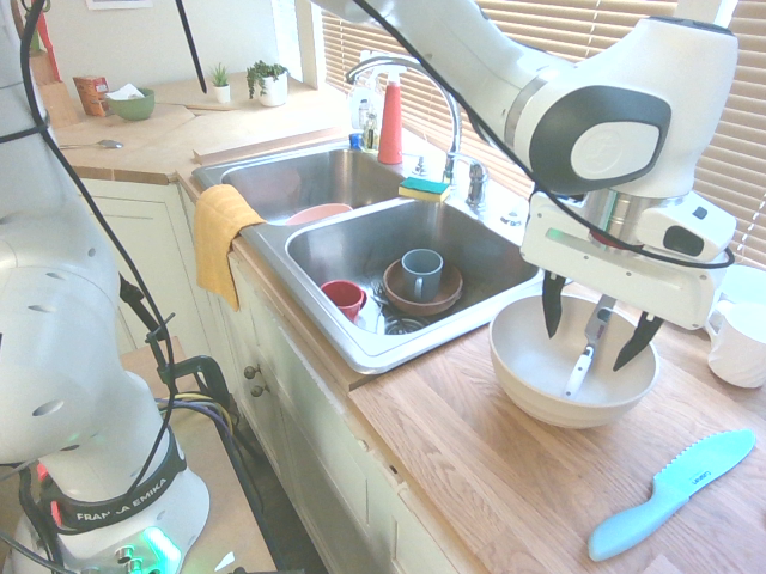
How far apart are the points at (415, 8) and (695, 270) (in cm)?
33.1
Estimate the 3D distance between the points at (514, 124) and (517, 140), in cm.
1.4
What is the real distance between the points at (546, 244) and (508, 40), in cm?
21.4
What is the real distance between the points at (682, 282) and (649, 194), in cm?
9.8
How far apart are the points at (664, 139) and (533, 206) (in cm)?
18.0
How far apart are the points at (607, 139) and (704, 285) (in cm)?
17.9
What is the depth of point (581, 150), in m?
0.35
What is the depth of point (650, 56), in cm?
34.8
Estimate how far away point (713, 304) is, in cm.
42.6
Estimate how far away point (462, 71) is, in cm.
42.3
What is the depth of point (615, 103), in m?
0.34
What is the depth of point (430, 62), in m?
0.42
